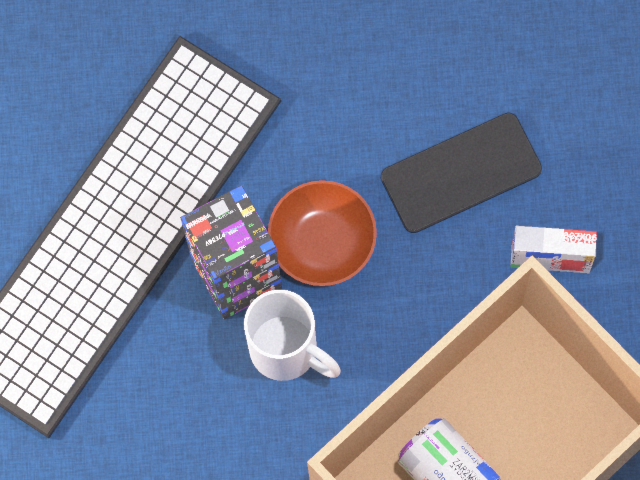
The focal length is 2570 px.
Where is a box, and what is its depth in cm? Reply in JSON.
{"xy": [554, 248], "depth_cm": 261.0}
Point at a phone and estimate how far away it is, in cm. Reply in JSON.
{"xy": [461, 172], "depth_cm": 270.2}
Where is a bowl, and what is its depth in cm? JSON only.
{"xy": [322, 232], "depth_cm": 269.3}
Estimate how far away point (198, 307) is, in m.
2.679
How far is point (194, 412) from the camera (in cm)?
265.2
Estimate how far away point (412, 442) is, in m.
2.575
